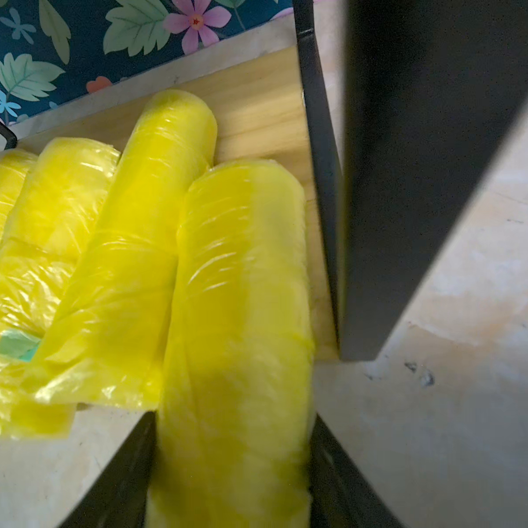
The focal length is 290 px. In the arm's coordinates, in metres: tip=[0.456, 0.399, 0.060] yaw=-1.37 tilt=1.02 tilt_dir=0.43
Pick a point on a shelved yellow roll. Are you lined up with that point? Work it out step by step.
Shelved yellow roll: at (229, 470)
Going straight down, the gripper lands at: (223, 425)
Error right in the picture: about 0.008 m
Error up in the picture: about -0.010 m
Picture right, in the arm's axes = (cos(yaw), sin(yaw)) = (cos(-1.37), sin(-1.37)) = (0.199, -0.980)
Picture up, in the arm's axes = (-sin(yaw), cos(yaw)) = (0.980, 0.199)
Move = error right * picture right + error up * picture up = 0.008 * (0.199, -0.980) + (-0.010) * (0.980, 0.199) = (-0.008, -0.010) m
New position = tip + move = (0.456, 0.399) + (-0.008, -0.010) = (0.448, 0.389) m
Distance to move = sqrt((-0.008)^2 + (-0.010)^2) = 0.013 m
Lined up (within 0.02 m)? 0.013 < 0.02, so yes
